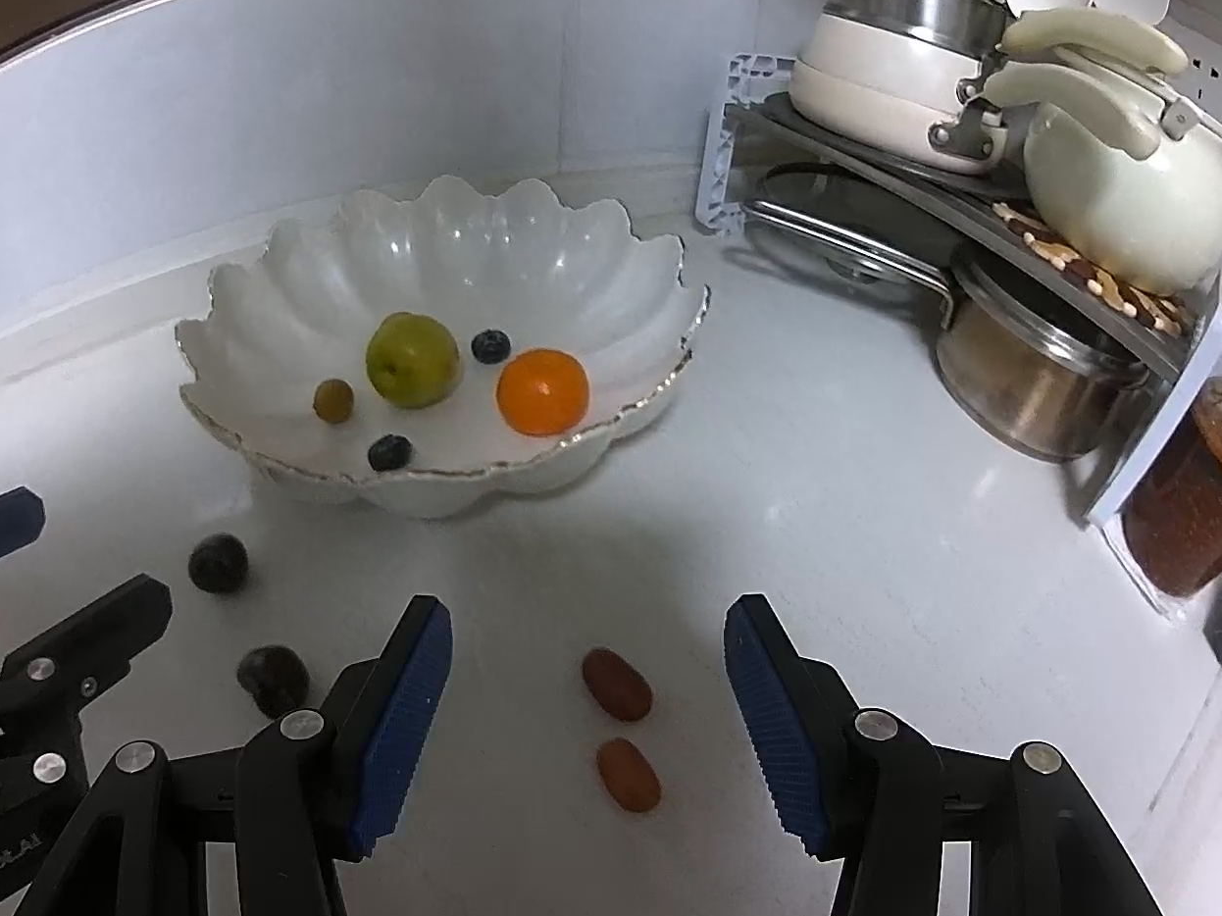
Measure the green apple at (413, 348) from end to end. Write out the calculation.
Real size ≈ 4.9 cm
Endpoints: (413, 313), (413, 408)
Apparent size = 408 - 313 = 95 px
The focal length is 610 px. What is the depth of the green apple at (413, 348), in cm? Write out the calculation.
Depth = focal length × real size / apparent size = 610 × 4.9 / 95 = 31.5 cm
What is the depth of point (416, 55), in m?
0.360
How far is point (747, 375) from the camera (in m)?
0.367
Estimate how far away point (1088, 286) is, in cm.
24.0
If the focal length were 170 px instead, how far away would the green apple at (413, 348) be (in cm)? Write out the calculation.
Depth = focal length × real size / apparent size = 170 × 4.9 / 95 = 8.8 cm
